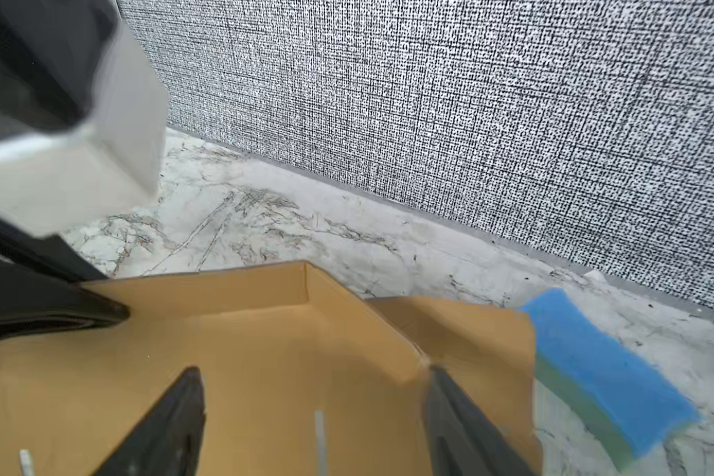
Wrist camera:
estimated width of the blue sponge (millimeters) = 60
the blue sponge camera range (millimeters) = 236
